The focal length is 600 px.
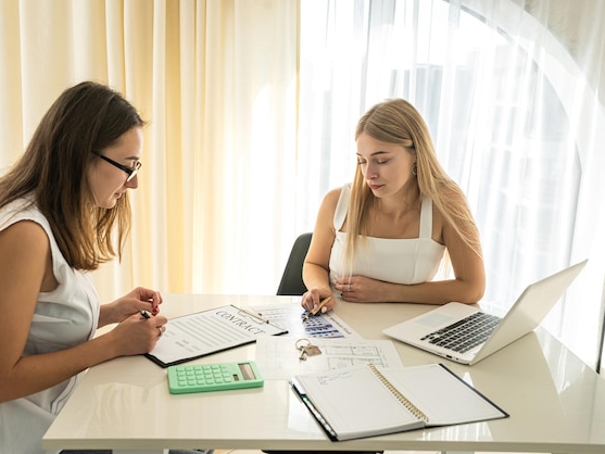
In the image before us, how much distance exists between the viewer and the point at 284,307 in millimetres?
1752

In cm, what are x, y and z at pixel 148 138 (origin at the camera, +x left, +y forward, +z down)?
(72, 278, -41)

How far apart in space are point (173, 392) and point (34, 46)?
2.10 m

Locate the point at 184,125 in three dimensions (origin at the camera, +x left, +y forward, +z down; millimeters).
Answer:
(544, 2752, -467)

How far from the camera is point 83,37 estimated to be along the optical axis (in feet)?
8.83

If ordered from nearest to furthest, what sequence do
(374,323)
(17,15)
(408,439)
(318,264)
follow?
1. (408,439)
2. (374,323)
3. (318,264)
4. (17,15)

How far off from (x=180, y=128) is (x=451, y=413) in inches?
80.5

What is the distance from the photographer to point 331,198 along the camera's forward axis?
2164 mm

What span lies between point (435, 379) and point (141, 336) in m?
0.66

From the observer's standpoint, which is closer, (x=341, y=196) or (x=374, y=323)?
(x=374, y=323)

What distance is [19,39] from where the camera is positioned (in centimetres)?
274

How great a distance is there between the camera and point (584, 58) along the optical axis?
2.70 meters

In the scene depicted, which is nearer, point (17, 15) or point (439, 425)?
point (439, 425)

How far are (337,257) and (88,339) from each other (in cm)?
91

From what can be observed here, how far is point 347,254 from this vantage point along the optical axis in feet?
6.63

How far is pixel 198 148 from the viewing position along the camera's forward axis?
2.82 meters

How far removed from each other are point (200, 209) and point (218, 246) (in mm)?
199

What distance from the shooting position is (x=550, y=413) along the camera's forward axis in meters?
1.18

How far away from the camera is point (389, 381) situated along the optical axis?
1.27 m

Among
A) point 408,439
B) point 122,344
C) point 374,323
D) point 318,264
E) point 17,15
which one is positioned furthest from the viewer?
point 17,15

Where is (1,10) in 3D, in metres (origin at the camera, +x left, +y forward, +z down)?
(1.35, 2.68, -0.97)

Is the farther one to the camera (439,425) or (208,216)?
(208,216)

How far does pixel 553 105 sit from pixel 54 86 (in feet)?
7.50
